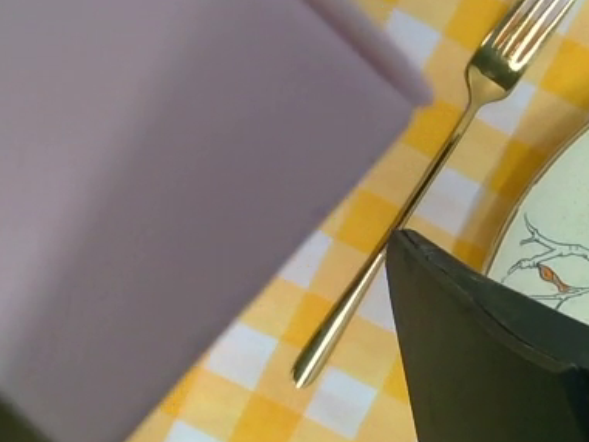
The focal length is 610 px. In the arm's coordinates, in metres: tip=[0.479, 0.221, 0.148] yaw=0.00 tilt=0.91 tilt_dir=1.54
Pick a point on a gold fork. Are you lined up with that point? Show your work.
Gold fork: pixel (497, 70)
Going straight down, the gripper lands at: (245, 217)
Error right in the image ≈ 0.113 m
Error up in the image ≈ 0.067 m
Image right, in the arm's axes = (cos(yaw), sin(yaw)) = (cos(0.00), sin(0.00)) = (1.000, 0.000)
Image up, in the arm's axes = (-sin(yaw), cos(yaw)) = (0.000, 1.000)
Move = error right · image right + error up · image up = 0.113 · (1.000, 0.000) + 0.067 · (0.000, 1.000) = (0.113, 0.067) m
Goal = tip + move = (0.479, 0.221) + (0.113, 0.067) = (0.592, 0.288) m
Length of the move = √(0.113² + 0.067²) = 0.131 m
Lined up (within 0.02 m)? 0.131 ≥ 0.02, so no
